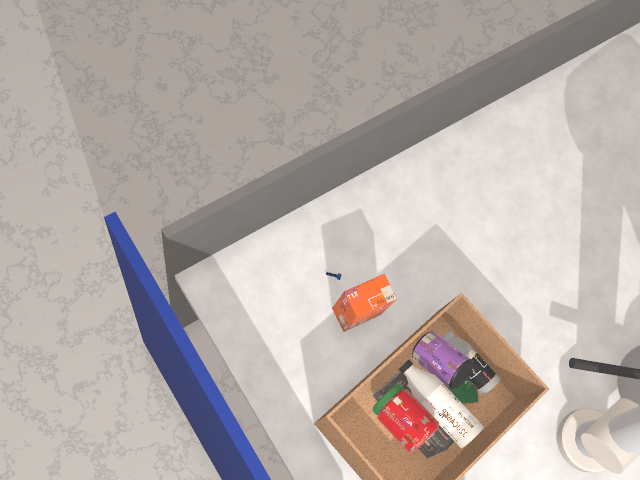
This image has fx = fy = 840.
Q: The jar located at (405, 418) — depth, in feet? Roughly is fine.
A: Roughly 5 feet.
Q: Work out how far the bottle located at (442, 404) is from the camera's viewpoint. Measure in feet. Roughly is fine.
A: About 5 feet from the camera.
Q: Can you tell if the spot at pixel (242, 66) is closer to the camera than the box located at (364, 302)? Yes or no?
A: No.
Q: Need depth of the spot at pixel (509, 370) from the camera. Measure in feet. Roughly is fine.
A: Approximately 6 feet.
